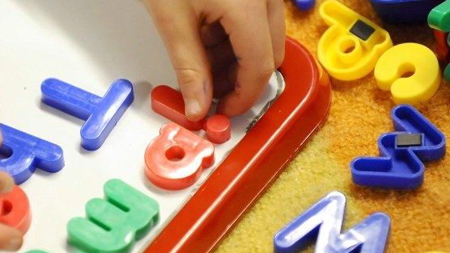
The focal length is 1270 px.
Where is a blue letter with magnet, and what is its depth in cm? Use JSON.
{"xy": [338, 242], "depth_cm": 47.6}
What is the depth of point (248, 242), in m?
0.492
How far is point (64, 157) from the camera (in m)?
0.514
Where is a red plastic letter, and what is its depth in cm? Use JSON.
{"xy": [177, 158], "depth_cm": 50.7}
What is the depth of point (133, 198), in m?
0.491
